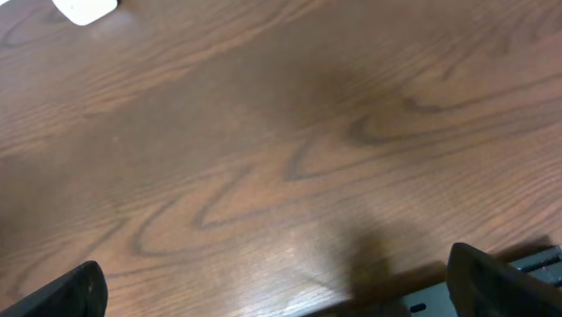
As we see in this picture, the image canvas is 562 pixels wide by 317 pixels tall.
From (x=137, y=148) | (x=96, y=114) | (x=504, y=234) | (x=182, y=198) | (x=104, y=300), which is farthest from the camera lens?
(x=96, y=114)

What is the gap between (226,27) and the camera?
1.684ft

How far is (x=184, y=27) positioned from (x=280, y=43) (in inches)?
6.51

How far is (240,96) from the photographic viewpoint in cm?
47.8

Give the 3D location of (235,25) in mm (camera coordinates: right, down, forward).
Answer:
(-70, -202, 510)

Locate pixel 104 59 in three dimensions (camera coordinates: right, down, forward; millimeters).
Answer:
(-295, -166, 551)

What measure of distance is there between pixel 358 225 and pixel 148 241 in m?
0.278

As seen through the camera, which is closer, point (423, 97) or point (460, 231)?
point (460, 231)

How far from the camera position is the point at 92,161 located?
50.6cm

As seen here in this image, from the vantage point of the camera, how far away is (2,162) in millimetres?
544

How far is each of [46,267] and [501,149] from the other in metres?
0.621

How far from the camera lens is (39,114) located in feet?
1.814

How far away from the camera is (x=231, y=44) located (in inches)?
19.81

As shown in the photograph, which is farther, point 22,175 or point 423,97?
point 22,175

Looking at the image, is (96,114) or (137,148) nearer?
(137,148)

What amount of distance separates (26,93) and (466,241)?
0.708 m

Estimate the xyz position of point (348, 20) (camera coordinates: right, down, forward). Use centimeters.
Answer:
(9.3, -19.1, 47.1)

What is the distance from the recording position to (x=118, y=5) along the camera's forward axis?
575 millimetres

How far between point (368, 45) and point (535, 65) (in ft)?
0.627

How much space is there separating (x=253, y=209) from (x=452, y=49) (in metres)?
0.320

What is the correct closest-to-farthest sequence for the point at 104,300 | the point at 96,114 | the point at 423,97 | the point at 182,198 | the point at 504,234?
1. the point at 104,300
2. the point at 504,234
3. the point at 423,97
4. the point at 182,198
5. the point at 96,114

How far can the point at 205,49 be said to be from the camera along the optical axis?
51.2 cm

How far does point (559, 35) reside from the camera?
406 mm
